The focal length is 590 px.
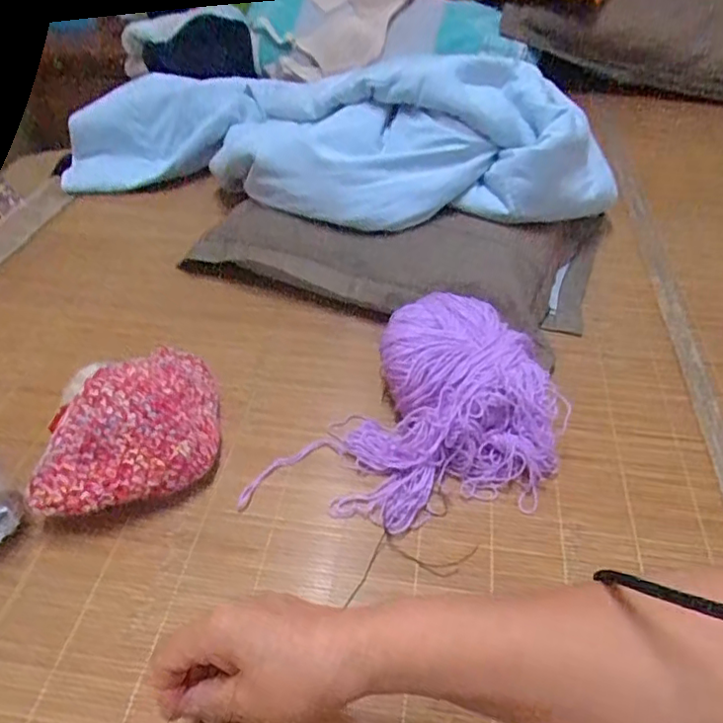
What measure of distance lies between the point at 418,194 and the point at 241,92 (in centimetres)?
45.2

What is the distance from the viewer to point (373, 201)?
0.68 metres

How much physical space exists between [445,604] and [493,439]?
0.25 m

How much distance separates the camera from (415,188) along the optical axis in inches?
26.57

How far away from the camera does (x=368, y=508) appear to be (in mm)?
515

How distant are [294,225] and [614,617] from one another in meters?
0.55

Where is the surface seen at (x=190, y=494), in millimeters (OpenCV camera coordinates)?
(-150, 117, 522)

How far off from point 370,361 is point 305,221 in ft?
0.62

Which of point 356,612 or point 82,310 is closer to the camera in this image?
point 356,612

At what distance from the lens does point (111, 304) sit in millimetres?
716

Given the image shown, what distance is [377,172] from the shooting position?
0.67 m

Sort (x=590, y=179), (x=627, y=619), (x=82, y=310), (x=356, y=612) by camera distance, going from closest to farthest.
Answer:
(x=627, y=619), (x=356, y=612), (x=82, y=310), (x=590, y=179)

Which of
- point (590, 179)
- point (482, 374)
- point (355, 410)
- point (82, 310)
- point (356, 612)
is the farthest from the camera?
point (590, 179)

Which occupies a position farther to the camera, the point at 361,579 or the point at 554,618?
the point at 361,579

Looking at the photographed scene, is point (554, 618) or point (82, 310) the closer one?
point (554, 618)

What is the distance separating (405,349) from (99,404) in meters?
0.27

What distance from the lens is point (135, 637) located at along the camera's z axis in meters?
0.43

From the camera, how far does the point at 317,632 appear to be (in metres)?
0.31

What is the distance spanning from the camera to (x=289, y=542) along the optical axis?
493 mm

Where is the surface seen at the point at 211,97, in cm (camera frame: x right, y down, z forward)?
(-24.7, -43.6, 98.2)

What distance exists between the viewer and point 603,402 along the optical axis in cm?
61.7

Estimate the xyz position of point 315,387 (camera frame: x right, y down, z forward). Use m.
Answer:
(-0.048, 0.027, 0.624)

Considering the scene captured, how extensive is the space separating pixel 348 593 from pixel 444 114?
52.2 centimetres
